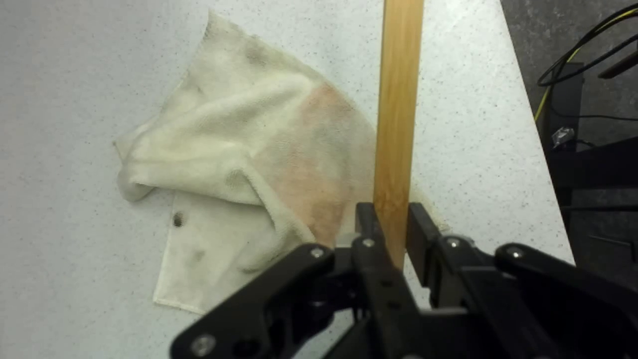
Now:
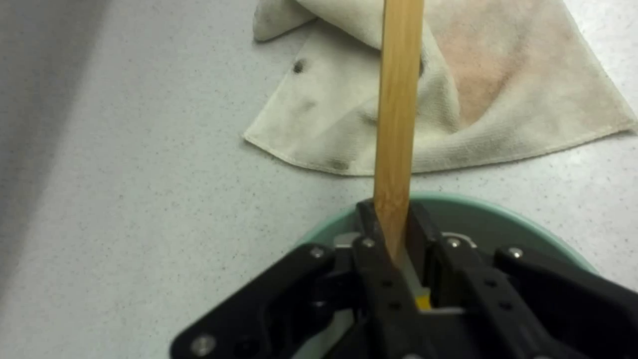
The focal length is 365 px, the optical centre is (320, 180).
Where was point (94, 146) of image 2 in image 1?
[26, 332]
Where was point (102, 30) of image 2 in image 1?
out of view
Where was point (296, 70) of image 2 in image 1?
[176, 224]
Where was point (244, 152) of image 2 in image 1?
[161, 308]
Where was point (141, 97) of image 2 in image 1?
[49, 276]
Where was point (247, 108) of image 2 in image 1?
[148, 266]
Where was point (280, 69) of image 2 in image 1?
[164, 222]
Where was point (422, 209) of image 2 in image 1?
on the gripper
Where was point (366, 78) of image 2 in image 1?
[237, 220]
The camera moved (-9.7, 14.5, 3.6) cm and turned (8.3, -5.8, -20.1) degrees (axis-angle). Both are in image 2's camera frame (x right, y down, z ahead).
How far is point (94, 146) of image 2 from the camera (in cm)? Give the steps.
In image 1: (26, 332)
Lens distortion: small
With the camera's turn undone = (26, 332) rotated by (-8.3, 5.8, 20.1) degrees = (29, 278)
Disparity in y = 278 - 146 = 132 px
Pixels from centre = 278 - 180 = 98 px
Depth = (focal length * move down - pixels from centre * move ahead) / disparity = (365 * 14.5 - 98 * 3.6) / 132 = (5292.5 - 352.8) / 132 = 4939.7 / 132 = 37.4 cm
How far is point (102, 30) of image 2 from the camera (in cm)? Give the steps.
In image 1: out of view, so can't triangulate
Depth by eye ~ 42.4 cm
